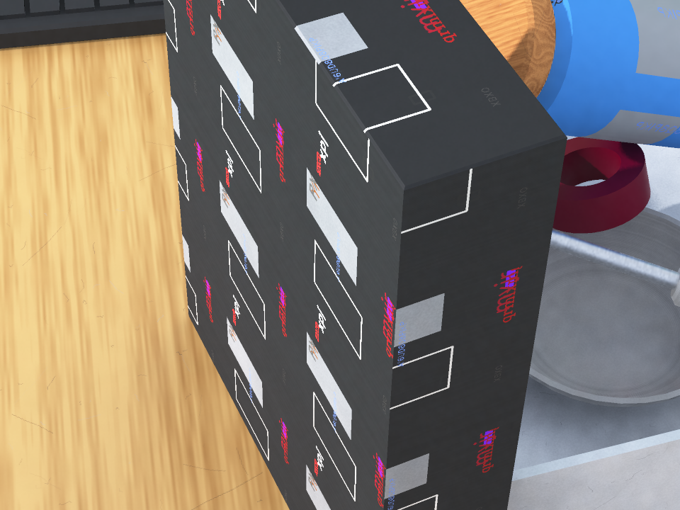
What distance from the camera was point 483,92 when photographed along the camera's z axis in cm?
49.2

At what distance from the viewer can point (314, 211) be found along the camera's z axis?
55.1cm

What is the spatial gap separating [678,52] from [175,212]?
0.857ft

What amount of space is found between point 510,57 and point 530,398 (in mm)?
157

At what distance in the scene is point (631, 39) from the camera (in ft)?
2.390

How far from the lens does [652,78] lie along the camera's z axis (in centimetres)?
73.7

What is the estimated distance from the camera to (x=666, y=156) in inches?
34.13

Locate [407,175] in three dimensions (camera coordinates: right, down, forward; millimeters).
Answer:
(19, -22, 468)

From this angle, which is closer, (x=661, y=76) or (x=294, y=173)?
(x=294, y=173)

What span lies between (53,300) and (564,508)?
272mm

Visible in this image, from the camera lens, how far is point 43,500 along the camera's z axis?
72.3 cm

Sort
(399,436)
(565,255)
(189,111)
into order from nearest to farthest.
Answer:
(399,436) → (189,111) → (565,255)

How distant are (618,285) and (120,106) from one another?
28.2 cm

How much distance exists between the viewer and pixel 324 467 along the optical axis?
642 millimetres

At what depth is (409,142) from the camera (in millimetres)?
477

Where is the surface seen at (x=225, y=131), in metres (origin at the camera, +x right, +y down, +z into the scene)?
(-0.043, -0.046, 0.624)

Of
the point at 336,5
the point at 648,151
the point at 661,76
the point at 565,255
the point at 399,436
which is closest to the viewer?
the point at 336,5

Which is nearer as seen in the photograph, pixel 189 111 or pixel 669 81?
pixel 189 111

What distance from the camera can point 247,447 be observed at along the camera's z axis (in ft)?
2.440

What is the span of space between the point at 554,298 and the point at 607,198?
0.060m

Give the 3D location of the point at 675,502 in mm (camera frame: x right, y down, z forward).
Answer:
(139, 103, 695)

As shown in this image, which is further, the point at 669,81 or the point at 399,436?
the point at 669,81

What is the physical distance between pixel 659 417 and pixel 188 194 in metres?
0.234
